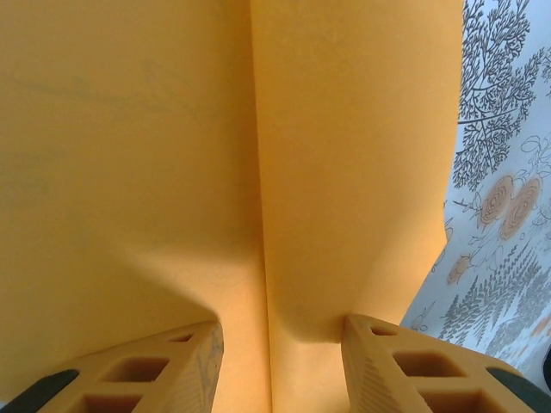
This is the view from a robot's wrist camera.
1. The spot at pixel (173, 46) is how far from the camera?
~5.7 centimeters
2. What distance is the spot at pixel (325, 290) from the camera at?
~9.5 centimeters
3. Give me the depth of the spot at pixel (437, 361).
~7.0 centimeters
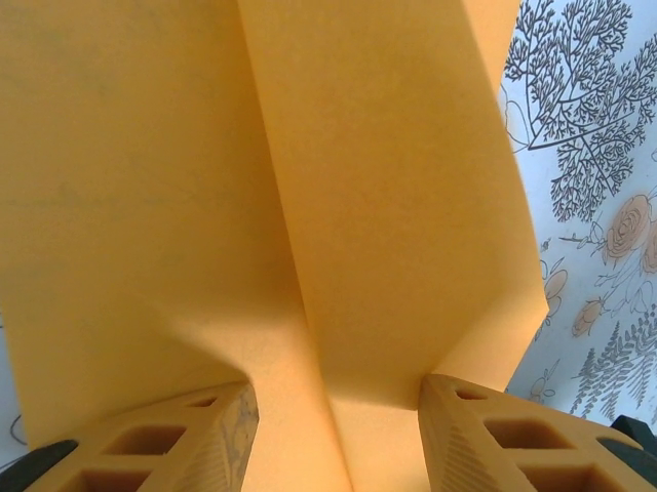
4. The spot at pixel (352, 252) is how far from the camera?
~8.5 centimeters
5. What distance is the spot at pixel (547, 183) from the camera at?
~12.0 centimeters
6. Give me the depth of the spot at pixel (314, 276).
~8.6 centimeters
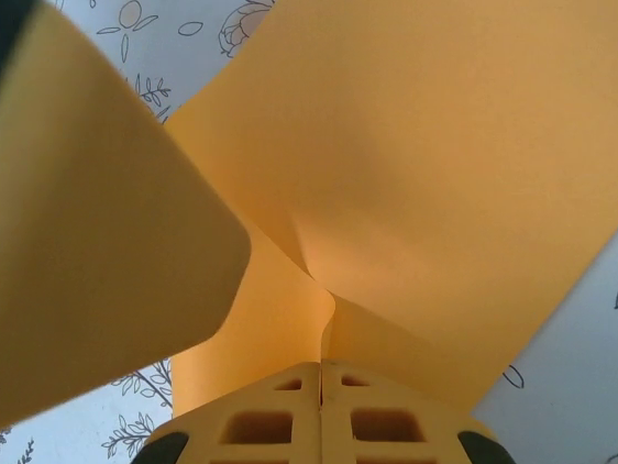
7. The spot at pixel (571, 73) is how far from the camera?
~8.7 centimeters
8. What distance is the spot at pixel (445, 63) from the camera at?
~9.7 centimeters
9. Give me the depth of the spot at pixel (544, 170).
~8.6 centimeters
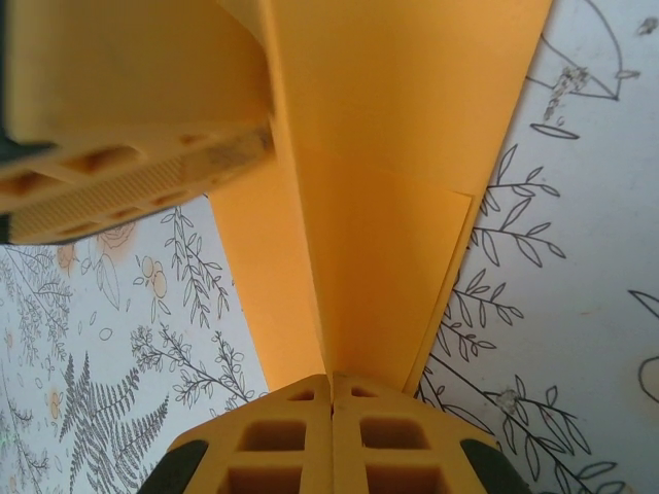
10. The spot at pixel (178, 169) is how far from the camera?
~9.0 centimeters
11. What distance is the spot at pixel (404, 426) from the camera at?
~7.2 centimeters
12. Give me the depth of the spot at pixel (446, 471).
~5.7 centimeters
